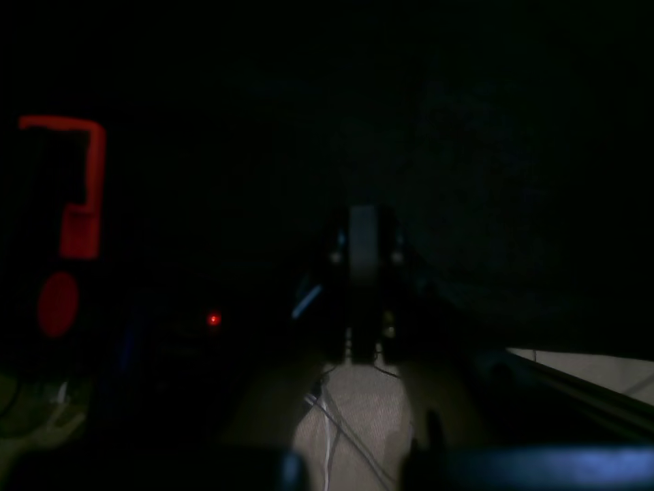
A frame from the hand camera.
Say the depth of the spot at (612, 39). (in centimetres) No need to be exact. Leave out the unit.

18

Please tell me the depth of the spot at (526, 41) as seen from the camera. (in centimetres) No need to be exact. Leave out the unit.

17

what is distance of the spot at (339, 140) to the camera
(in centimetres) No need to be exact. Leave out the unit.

16

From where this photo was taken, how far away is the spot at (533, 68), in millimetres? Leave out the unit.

173

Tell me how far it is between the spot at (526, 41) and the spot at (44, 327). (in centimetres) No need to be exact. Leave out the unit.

23

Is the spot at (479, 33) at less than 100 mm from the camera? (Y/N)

N

